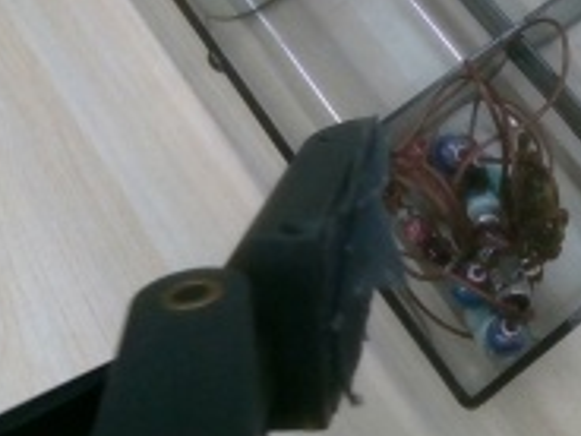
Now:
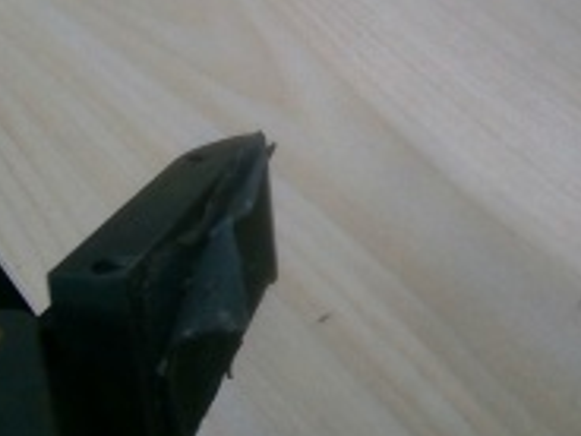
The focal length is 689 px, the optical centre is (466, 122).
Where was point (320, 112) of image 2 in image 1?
out of view
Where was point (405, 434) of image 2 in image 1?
out of view
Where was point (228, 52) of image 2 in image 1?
out of view
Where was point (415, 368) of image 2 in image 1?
out of view
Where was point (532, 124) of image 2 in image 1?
out of view
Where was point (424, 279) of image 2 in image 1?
out of view
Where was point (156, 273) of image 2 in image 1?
on the gripper
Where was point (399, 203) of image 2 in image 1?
out of view
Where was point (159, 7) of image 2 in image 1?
out of view
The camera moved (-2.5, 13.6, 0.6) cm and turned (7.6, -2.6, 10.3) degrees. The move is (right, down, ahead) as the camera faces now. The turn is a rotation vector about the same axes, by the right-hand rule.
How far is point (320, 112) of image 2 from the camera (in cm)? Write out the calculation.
In image 1: out of view, so can't triangulate
Depth ≈ 14.4 cm
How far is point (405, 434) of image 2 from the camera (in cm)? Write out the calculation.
In image 1: out of view, so can't triangulate
Depth ≈ 11.7 cm
